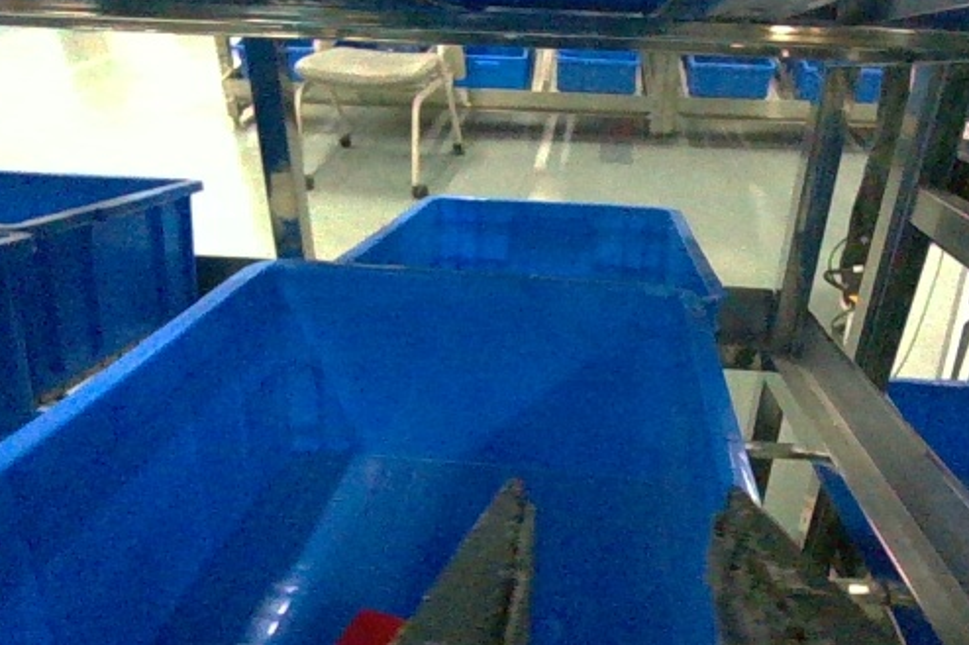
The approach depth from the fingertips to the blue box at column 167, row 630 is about 9 inches.
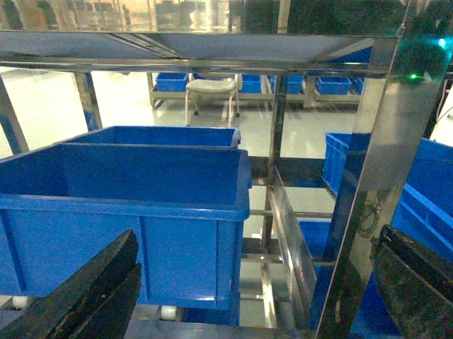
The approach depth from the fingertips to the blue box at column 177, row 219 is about 8 inches.
